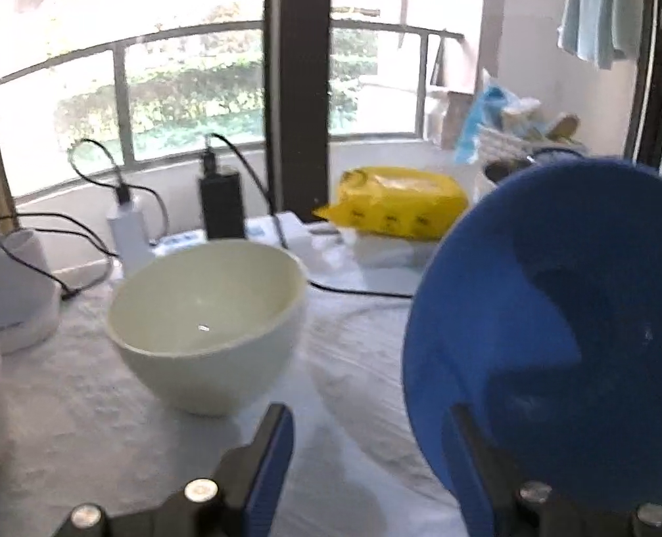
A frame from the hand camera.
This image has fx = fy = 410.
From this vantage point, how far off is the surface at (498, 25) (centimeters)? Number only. 176.0
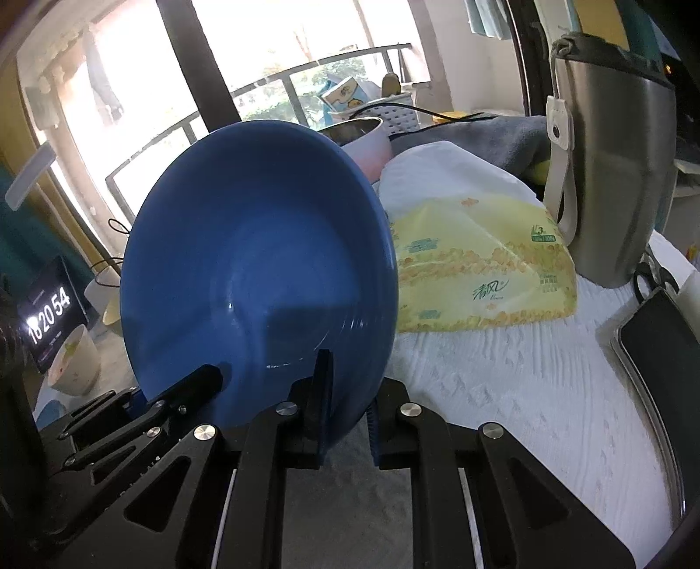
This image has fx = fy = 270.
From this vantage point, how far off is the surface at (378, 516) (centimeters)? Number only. 9.4
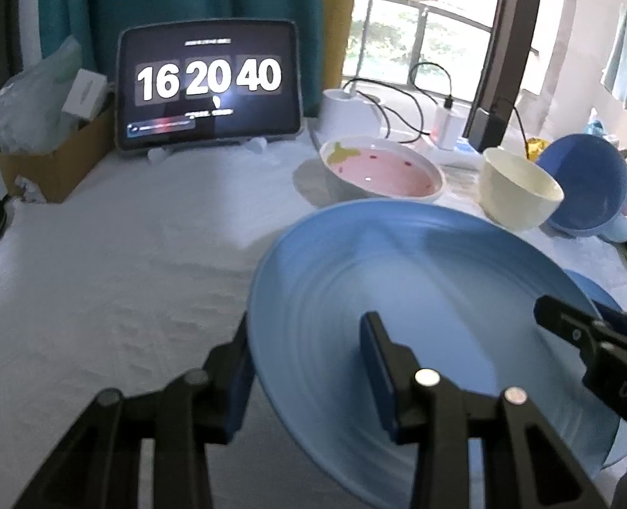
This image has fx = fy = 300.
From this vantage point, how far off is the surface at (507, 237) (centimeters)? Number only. 17.5
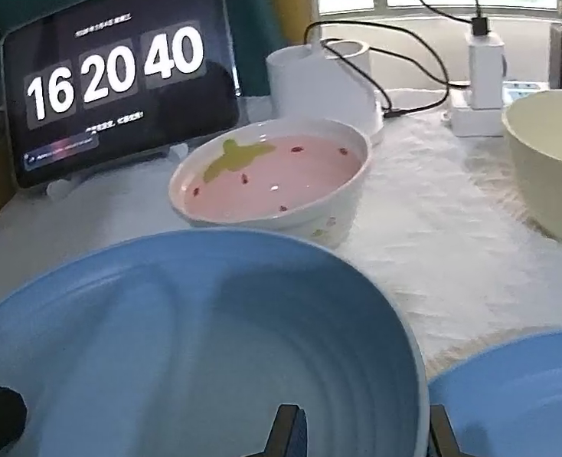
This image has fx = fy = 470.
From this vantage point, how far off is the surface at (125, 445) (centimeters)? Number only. 14.5
